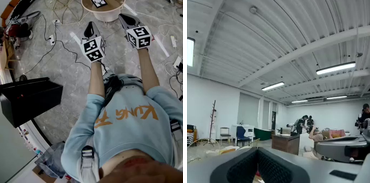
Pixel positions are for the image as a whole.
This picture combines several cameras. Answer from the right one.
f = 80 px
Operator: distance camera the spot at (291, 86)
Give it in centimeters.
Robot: 413.9 cm.
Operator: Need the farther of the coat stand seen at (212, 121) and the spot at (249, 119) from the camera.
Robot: The spot at (249, 119).
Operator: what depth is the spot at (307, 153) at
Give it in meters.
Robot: 1.741 m.
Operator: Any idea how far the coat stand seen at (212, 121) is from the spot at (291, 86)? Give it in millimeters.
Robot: 3800 mm.
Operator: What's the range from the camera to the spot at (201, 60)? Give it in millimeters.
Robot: 1742 mm.
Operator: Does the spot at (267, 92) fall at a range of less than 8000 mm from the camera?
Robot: Yes.
